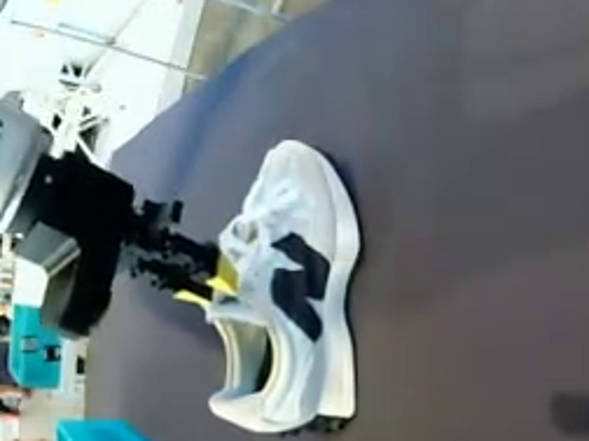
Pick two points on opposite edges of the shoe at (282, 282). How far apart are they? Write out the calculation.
Physical size ≈ 27.2 cm
Edge pixels: (278, 433), (286, 144)
Apparent size = √((286 - 278)² + (433 - 144)²) = 289 px
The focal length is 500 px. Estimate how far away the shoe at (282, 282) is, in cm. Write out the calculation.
Distance = focal length · physical size / apparent size = 500 · 27.2 / 289 = 47.1 cm
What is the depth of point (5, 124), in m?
0.232
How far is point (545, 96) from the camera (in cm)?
34.4
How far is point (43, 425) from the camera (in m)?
4.701
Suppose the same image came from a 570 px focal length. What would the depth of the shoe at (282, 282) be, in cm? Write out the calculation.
Distance = focal length · physical size / apparent size = 570 · 27.2 / 289 = 53.6 cm
